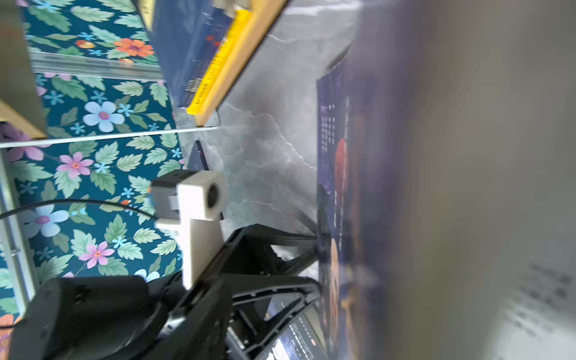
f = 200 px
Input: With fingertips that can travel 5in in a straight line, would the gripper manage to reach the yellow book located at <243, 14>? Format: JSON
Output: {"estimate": false}
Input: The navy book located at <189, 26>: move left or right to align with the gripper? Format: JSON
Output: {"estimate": "right"}
